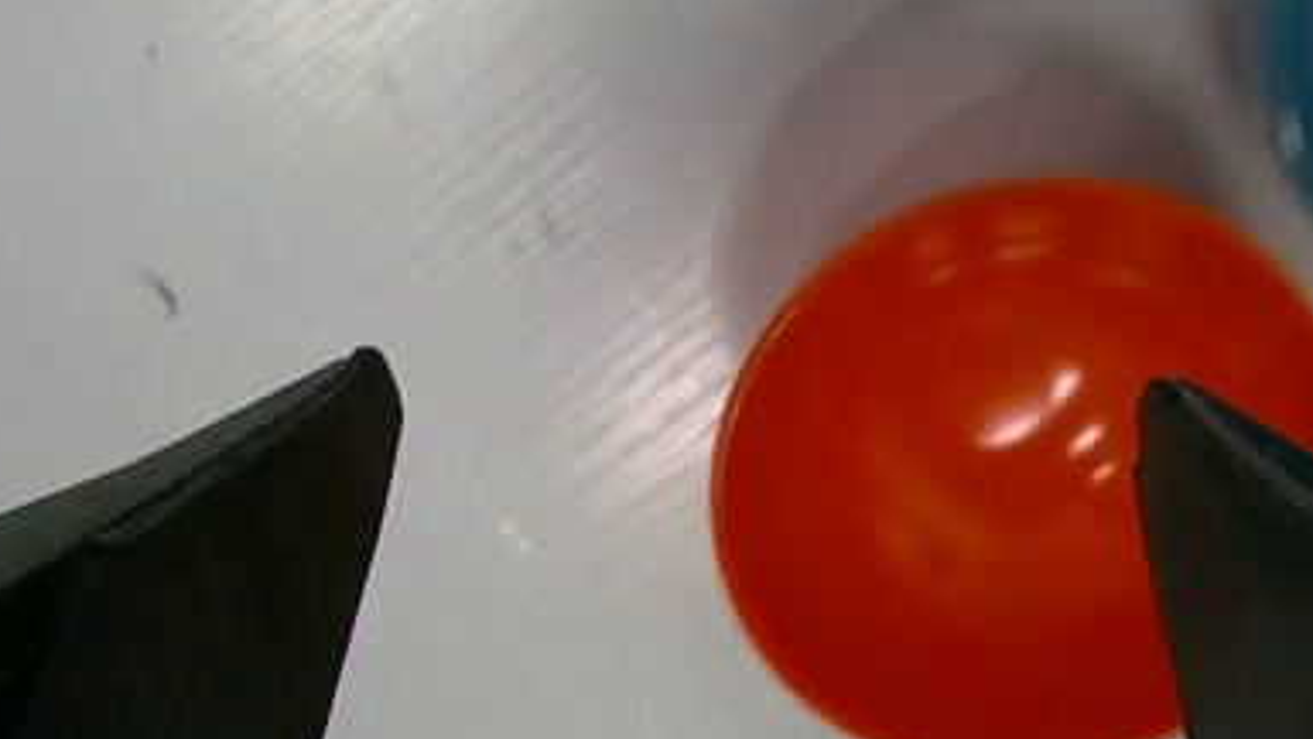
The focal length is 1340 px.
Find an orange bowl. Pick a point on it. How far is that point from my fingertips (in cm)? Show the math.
Where the fingertips would meet: at (762, 401), depth ≈ 14.9 cm
Orange bowl: at (924, 453), depth ≈ 26.1 cm
Ahead = object depth - fingertip depth = 26.1 - 14.9 = 11.2 cm
Right of the fingertips ≈ 2.7 cm
Down from the fingertips ≈ 2.3 cm
Total distance = √(ahead² + right² + down²) = √(11.2² + 2.7² + 2.3²) = 11.7 cm
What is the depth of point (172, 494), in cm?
10.2
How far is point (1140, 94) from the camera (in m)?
0.266
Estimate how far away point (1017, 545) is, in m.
0.268
